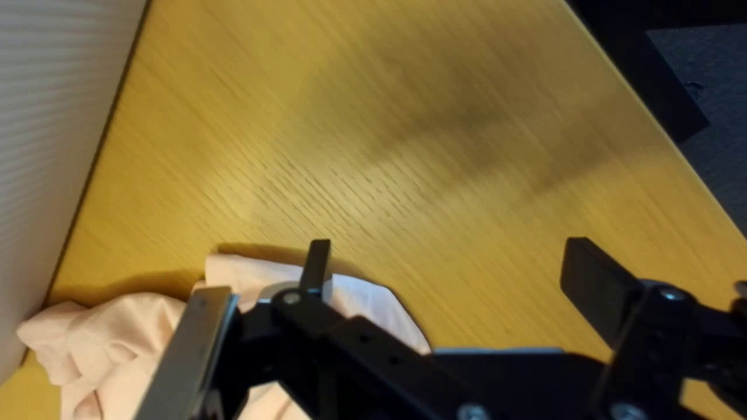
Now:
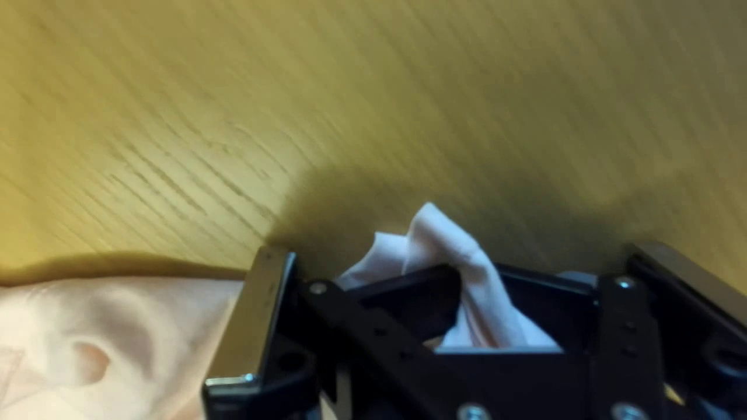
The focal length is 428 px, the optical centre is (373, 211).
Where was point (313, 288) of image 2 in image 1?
on the gripper
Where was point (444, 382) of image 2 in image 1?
on the gripper
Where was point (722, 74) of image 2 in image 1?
[519, 192]
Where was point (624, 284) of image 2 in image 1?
on the gripper
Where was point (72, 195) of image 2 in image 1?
[179, 248]
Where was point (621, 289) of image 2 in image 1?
on the gripper
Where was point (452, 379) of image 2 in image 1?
on the gripper
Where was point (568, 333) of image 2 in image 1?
on the gripper
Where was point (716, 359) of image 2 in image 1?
on the gripper
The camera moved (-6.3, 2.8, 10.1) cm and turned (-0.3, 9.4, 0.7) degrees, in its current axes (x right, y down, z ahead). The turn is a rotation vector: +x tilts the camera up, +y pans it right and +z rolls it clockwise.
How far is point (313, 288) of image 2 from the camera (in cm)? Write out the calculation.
Match in image 1: it moves with the camera, so can't triangulate
Estimated depth ≈ 11.8 cm
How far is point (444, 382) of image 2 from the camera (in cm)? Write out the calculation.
Match in image 1: it moves with the camera, so can't triangulate
Estimated depth ≈ 7.6 cm
